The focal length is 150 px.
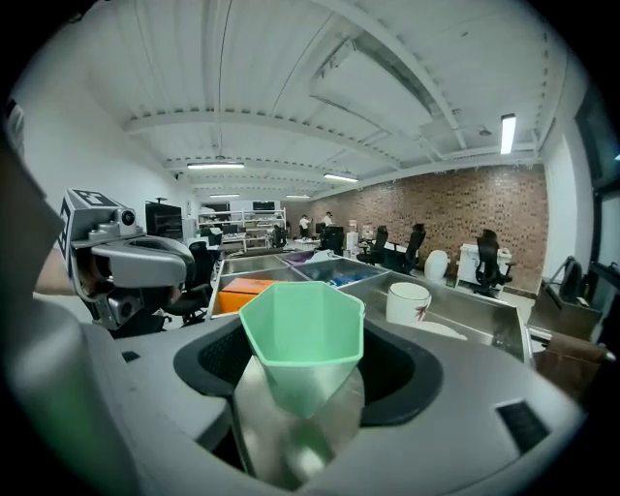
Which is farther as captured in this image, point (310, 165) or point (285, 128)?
point (310, 165)

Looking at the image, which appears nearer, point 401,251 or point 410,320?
point 410,320

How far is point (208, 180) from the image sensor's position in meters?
4.225

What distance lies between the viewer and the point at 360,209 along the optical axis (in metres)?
4.752

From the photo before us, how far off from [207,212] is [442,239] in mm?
7330

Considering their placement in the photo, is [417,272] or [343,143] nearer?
[343,143]

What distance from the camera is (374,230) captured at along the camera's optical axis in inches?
170.67

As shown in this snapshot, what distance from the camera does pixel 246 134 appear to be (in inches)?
86.44

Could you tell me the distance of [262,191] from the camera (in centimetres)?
533.4

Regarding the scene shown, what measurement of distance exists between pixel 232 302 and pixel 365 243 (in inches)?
173.80

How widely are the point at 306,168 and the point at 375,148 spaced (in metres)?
1.995

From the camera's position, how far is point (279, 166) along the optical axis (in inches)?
145.18

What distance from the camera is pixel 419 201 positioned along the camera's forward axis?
9.919 feet

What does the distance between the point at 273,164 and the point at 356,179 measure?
2.392 meters

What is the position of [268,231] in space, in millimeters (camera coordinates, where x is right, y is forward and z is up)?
(-1496, 5906, 673)

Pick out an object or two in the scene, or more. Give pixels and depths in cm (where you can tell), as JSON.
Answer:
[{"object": "green cup", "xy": [301, 339]}, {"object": "cart", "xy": [483, 314]}, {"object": "orange box", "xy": [246, 290], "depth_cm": 31.9}]

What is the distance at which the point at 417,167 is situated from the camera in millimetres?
2868

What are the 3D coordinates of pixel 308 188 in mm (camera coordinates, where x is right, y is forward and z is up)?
(129, 5404, 2271)
